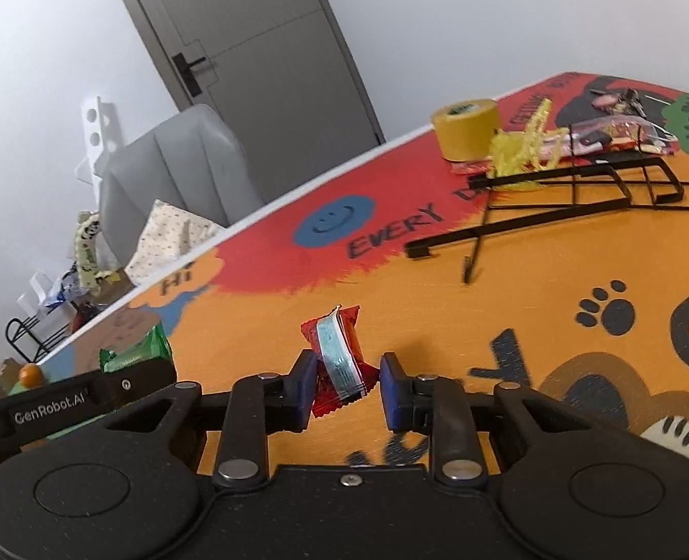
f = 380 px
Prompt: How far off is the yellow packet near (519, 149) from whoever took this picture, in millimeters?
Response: I'd say 316 millimeters.

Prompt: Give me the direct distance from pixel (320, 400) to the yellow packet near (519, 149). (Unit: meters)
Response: The distance is about 0.301 meters.

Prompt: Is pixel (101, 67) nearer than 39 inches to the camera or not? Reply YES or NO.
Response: NO

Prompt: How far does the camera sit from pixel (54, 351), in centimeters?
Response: It's 48.2 centimeters away.

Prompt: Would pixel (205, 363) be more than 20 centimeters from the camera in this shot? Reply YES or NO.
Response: YES

